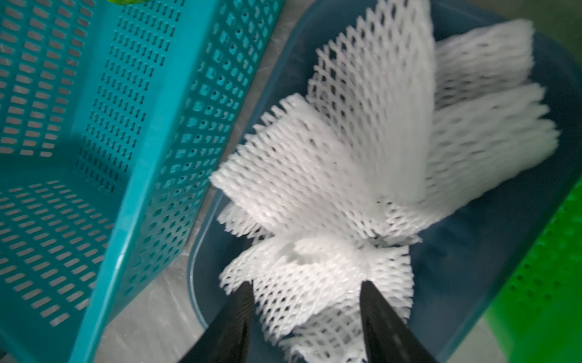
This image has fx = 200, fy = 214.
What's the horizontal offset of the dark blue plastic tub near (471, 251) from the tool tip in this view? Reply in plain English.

About 4.1in right, I think.

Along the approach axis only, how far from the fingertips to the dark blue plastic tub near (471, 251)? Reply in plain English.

Approx. 1.2in.

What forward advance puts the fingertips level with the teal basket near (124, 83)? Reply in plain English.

It's 7.5in.

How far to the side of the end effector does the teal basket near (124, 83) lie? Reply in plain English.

About 8.2in left.

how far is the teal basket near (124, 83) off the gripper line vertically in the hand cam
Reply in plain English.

Should be 2.9in up.

